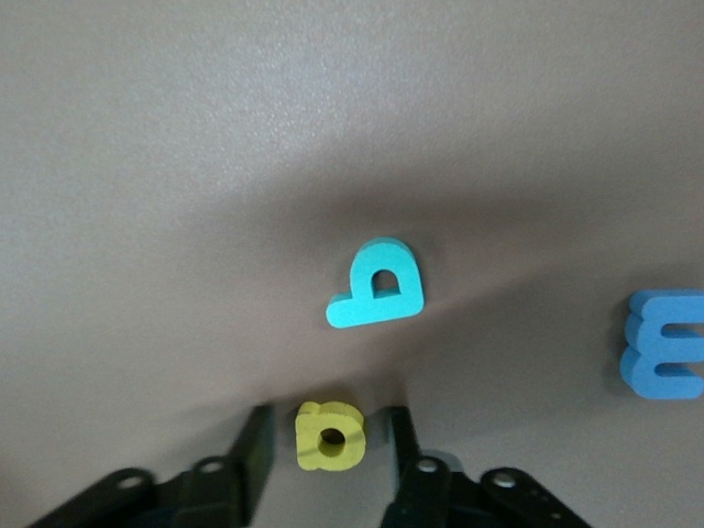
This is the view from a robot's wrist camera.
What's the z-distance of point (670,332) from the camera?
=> 139 millimetres
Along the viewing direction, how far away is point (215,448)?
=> 161 millimetres
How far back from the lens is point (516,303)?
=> 141 millimetres
